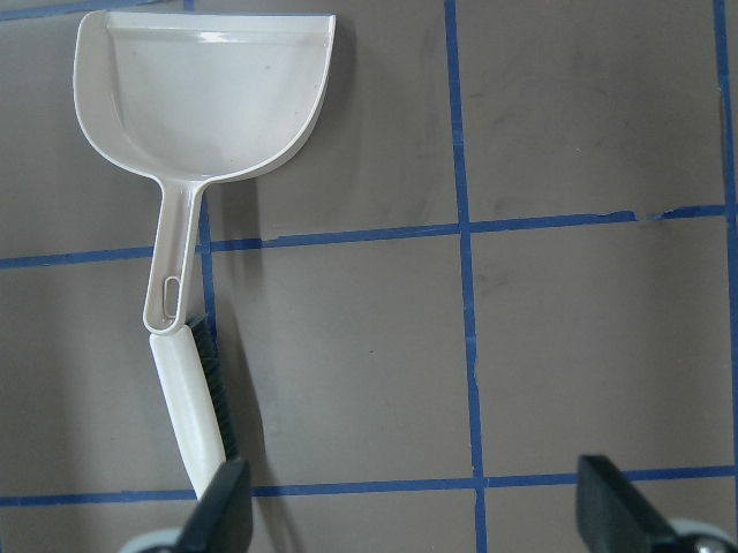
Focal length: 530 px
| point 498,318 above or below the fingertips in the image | above |
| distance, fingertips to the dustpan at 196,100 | 444 millimetres |
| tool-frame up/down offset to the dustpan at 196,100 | 191 millimetres up |
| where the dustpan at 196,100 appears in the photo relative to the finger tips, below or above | above |
